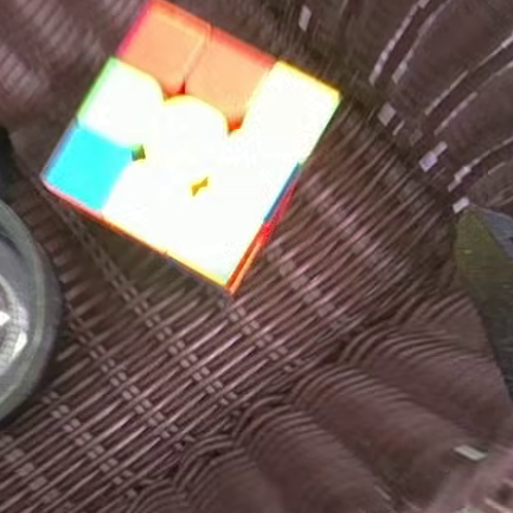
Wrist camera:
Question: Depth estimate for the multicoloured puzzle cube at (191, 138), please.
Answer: 20.0 centimeters

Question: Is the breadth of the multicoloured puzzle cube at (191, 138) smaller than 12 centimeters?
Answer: Yes

